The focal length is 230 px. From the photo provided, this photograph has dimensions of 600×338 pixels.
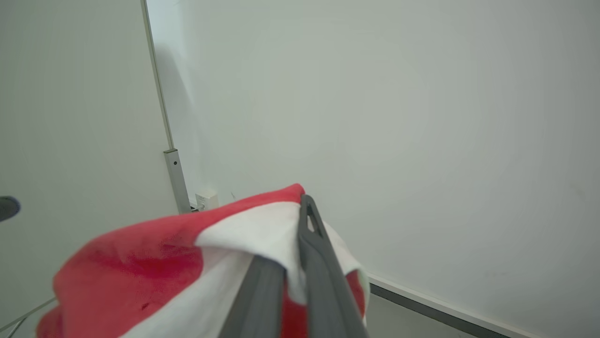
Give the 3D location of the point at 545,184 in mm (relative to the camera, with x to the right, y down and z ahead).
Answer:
(459, -5, 402)

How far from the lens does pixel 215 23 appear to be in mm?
647

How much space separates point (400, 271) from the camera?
635 mm

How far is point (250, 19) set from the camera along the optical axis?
0.59m

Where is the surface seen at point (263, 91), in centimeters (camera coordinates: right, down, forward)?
(-9.9, -27.0, 64.9)

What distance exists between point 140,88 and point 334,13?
0.57 meters

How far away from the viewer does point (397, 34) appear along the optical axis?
44.0 cm

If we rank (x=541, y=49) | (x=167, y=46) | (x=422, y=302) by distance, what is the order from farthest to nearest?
1. (x=167, y=46)
2. (x=422, y=302)
3. (x=541, y=49)

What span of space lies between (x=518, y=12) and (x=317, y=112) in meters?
0.41

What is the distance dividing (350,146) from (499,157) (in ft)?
0.98

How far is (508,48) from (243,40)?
589 mm

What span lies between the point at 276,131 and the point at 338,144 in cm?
19.7

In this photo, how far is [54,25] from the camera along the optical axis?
1.501ft

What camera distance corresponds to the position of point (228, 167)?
2.782 ft

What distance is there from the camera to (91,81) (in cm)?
54.7

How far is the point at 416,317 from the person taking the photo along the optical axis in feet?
2.03

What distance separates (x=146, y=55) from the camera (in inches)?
25.65

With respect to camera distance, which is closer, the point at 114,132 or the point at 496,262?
the point at 496,262

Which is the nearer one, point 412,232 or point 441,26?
point 441,26

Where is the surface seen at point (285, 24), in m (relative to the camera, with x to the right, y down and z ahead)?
(-0.031, -0.392, 0.546)

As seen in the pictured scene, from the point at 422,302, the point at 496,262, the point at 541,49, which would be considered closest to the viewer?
the point at 541,49

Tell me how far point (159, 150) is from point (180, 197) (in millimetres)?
181

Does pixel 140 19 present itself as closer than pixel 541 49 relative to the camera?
No
